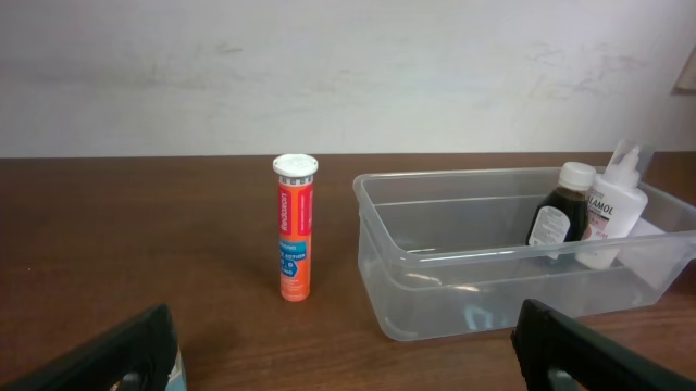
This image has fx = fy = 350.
1. gap between jaw tips and the container at column 452, row 270? A rough figure will do.
18cm.
2. In this wrist-cam shot, is the white bottle at column 617, row 201 on the left or the right side of the fingers?
Right.
3. From the tips of the fingers, how far is it to the dark bottle at column 559, row 222? A rough figure will do.
35cm.
4. How far is the white bottle at column 617, row 201 in front of your fingers, counting only the direction they point? A rough figure will do.
25cm.
